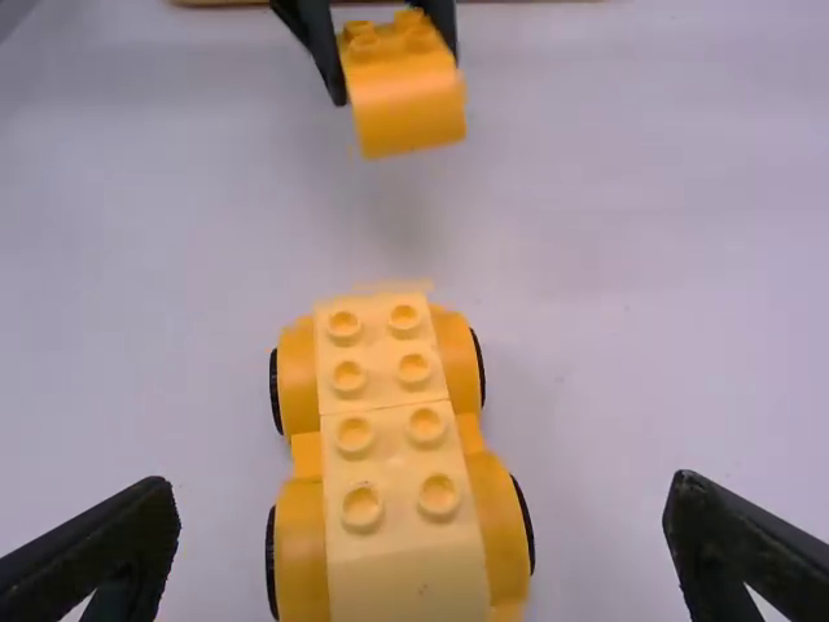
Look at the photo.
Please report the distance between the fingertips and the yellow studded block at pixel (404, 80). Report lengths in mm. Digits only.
114
